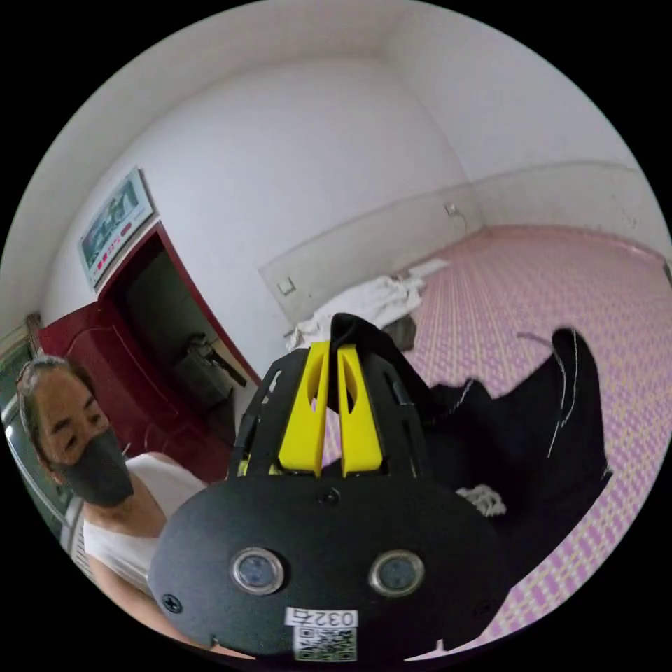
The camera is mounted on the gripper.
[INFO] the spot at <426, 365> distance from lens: 0.538 m
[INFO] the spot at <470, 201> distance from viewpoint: 1.182 m
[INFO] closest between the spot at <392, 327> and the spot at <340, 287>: the spot at <392, 327>
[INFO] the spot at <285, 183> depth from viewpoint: 1.000 m
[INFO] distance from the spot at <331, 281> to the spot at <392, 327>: 0.663 m
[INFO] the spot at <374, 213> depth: 1.158 m
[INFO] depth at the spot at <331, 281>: 1.284 m
